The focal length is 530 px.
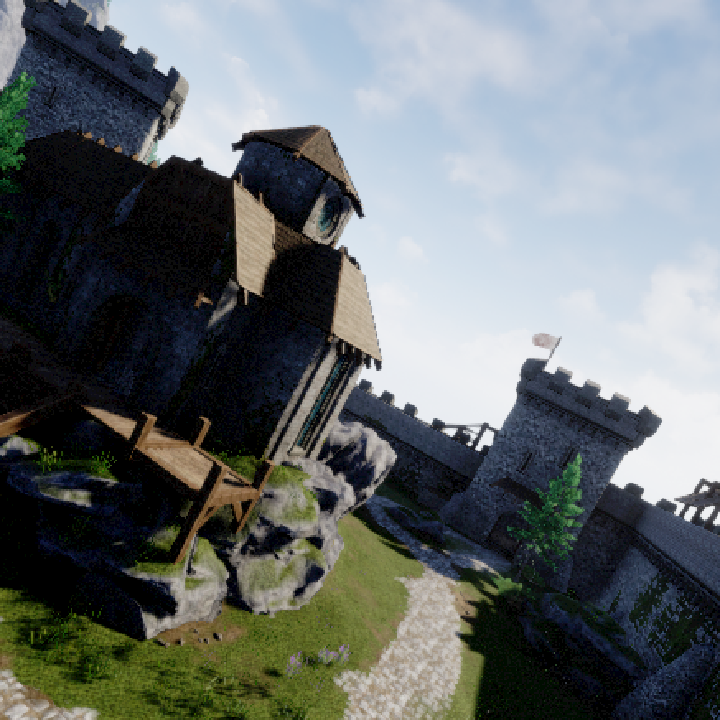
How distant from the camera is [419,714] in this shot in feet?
55.7

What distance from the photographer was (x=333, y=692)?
15.6 m

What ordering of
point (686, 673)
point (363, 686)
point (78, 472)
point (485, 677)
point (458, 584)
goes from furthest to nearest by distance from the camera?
1. point (458, 584)
2. point (686, 673)
3. point (485, 677)
4. point (363, 686)
5. point (78, 472)

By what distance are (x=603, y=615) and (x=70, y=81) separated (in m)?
51.7

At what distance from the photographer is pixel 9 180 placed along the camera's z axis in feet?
77.7

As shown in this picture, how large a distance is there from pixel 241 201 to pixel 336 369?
26.9ft

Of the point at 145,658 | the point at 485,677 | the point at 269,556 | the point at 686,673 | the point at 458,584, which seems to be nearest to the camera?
the point at 145,658

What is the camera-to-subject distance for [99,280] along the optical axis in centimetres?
2043

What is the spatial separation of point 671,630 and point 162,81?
51.1 m

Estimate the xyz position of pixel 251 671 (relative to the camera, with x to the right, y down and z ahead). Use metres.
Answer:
(-3.19, 9.15, 14.62)

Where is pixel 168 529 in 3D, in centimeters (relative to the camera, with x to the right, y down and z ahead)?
(-580, 518, 1534)

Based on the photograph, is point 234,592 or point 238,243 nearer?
point 234,592

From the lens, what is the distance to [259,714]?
1316 centimetres

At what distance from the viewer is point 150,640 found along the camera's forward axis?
1376cm

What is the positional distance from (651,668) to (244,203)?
31.9 metres

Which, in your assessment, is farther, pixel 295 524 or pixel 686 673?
pixel 686 673

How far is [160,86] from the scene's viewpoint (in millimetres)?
42451

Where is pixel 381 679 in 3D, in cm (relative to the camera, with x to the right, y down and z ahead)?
(74, 1128, 1776)

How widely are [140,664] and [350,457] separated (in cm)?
1550

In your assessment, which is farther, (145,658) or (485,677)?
(485,677)

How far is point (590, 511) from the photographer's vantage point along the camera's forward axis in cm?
4582

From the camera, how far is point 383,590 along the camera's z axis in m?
25.0

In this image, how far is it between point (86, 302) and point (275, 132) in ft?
35.3
